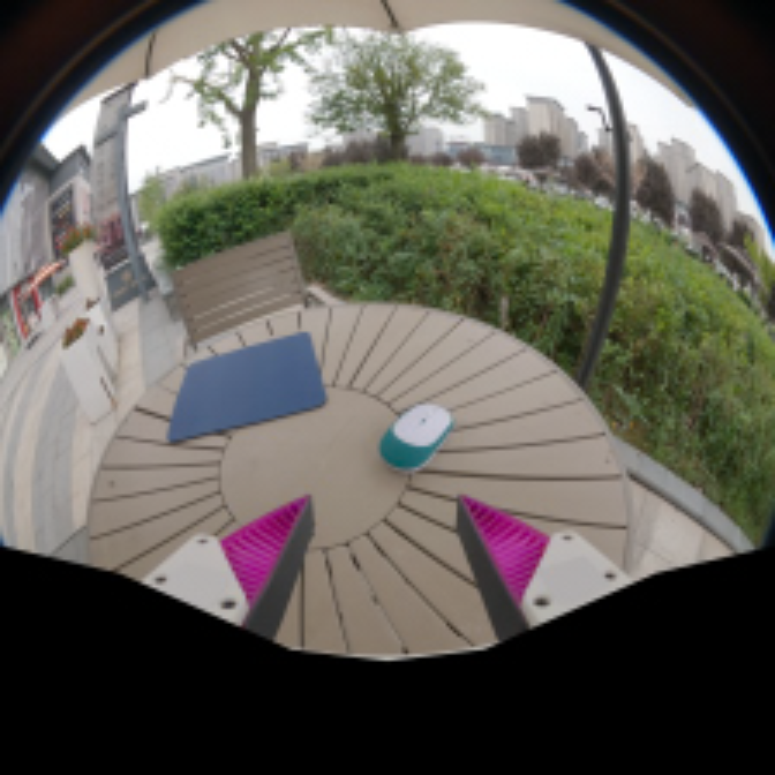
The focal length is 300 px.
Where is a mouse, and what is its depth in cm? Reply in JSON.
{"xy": [416, 434], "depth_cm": 32.9}
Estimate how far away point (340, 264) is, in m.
2.308
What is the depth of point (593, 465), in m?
0.300
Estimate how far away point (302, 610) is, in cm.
20.9
